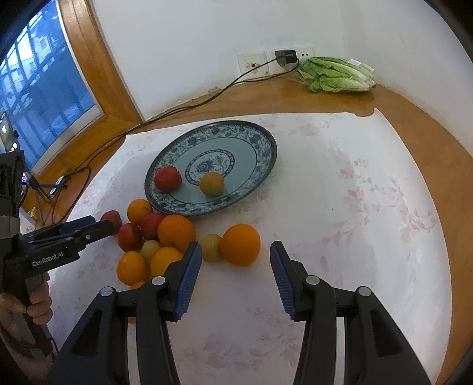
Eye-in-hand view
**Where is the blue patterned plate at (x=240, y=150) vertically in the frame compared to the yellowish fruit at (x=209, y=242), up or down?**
up

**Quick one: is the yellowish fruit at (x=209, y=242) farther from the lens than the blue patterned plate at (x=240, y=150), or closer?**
closer

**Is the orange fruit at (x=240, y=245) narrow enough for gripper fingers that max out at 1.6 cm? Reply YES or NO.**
NO

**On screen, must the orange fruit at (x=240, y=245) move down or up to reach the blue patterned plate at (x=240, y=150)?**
up

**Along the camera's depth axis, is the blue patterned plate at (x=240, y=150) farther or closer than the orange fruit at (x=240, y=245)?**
farther

